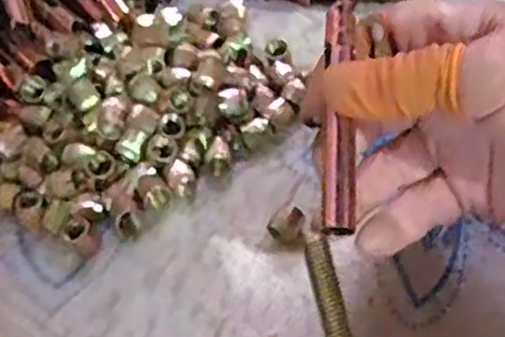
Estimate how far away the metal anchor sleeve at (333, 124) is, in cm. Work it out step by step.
Edges: (338, 1), (338, 235)
True span ≈ 8.0 cm
Span in pixels = 235 - 1 = 234 px
Focal length ≈ 730 px
Distance from the camera = focal length * true span / span in pixels = 730 * 8.0 / 234 = 25.0 cm
